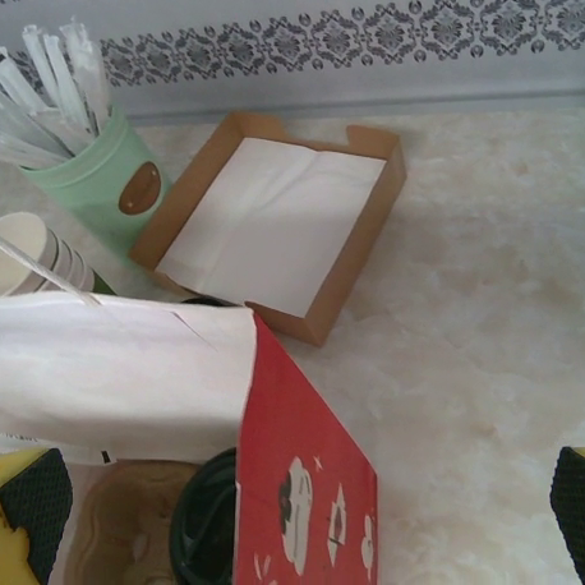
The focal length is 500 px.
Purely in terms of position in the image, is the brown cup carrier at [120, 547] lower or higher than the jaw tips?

lower

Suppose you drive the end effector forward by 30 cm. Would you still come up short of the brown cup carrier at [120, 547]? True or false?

false

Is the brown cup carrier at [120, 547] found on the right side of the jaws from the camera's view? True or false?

false

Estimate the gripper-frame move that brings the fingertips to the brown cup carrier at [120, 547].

left: 14.3 cm, down: 27.2 cm, forward: 18.5 cm

